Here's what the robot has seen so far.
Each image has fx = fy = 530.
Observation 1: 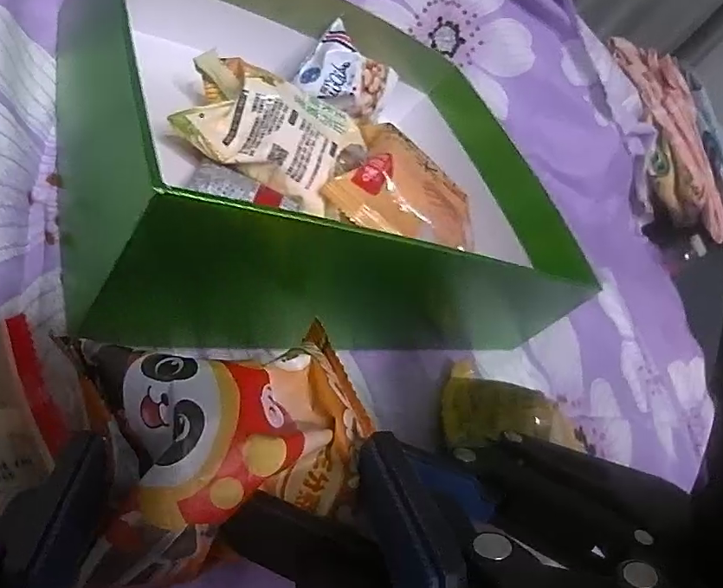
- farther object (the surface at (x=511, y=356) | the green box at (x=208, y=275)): The surface at (x=511, y=356).
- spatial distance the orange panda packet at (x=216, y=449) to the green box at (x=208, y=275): 5.0 cm.
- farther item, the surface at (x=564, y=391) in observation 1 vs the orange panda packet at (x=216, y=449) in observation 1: The surface at (x=564, y=391) in observation 1.
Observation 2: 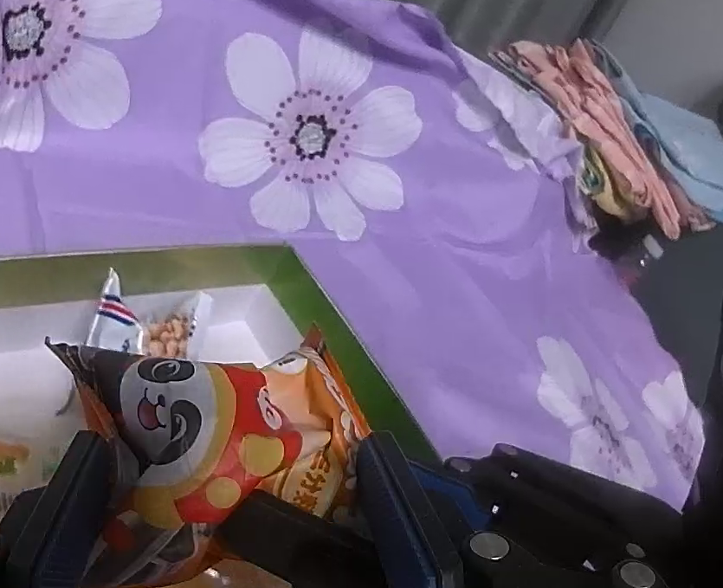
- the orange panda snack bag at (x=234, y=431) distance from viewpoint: 10.5 cm.
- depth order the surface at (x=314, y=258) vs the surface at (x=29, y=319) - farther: The surface at (x=314, y=258).
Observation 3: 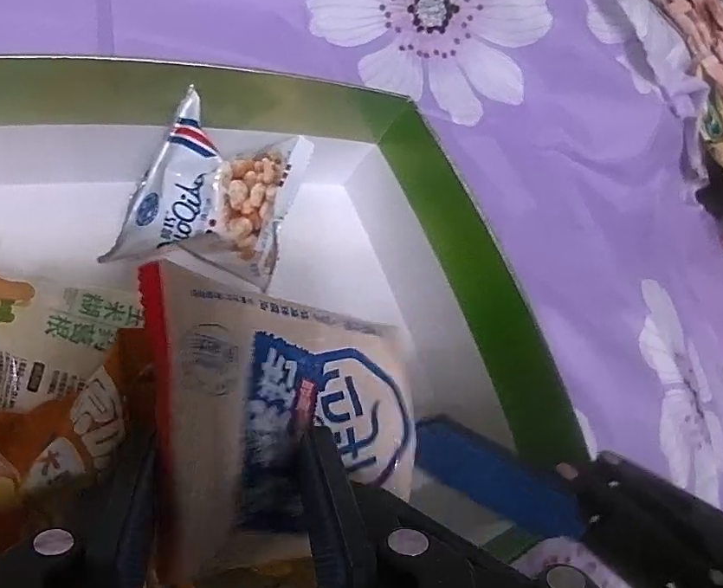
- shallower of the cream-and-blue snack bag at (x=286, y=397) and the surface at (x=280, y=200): The cream-and-blue snack bag at (x=286, y=397).
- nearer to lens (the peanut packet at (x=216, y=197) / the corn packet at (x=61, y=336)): The corn packet.
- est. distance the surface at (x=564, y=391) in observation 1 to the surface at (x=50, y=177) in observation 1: 33.5 cm.
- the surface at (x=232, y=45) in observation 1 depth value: 28.7 cm.
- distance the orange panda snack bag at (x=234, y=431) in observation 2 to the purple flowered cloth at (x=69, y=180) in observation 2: 34.5 cm.
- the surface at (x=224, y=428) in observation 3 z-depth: 10.7 cm.
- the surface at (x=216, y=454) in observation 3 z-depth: 10.5 cm.
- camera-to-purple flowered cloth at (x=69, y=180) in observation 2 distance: 36.2 cm.
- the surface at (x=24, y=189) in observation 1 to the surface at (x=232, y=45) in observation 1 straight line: 18.1 cm.
